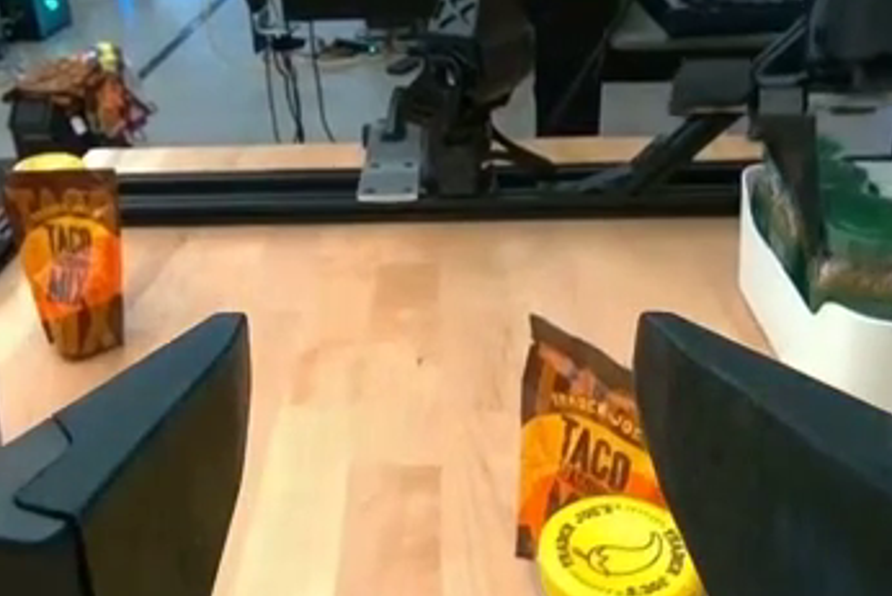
Which way should I slide the picture under the crop box to centre the yellow-lidded jar near column 614, row 571, left or right? Return JSON. -> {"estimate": "left"}
If the camera pans steadily, which direction, right or left, makes the brown packet near column 589, row 421 drop out of view soonest? Return JSON. -> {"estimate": "left"}
Would the yellow-lidded jar near column 614, row 571 have to move leftward in the picture to reach its centre? Return JSON. -> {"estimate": "yes"}
